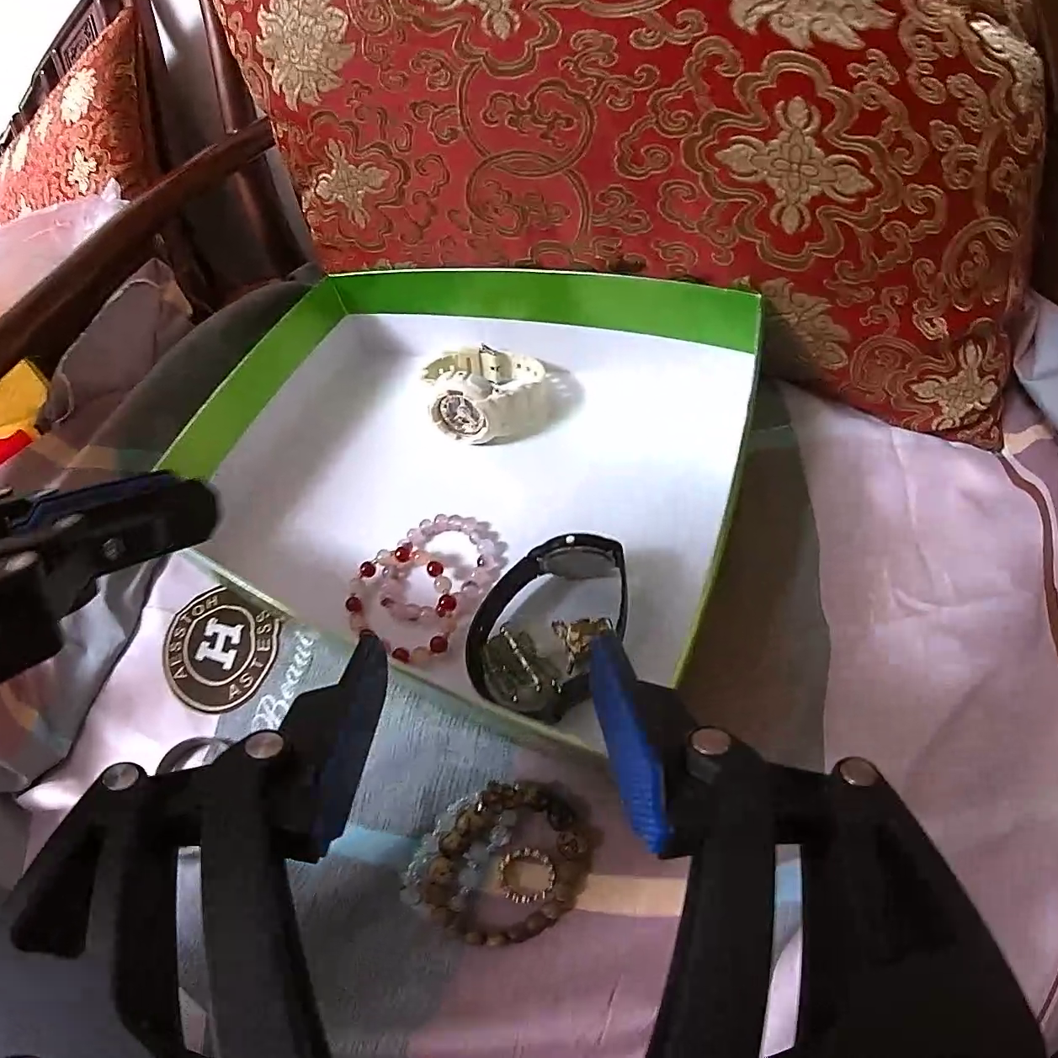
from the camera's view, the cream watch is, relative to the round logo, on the right.
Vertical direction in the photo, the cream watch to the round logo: down.
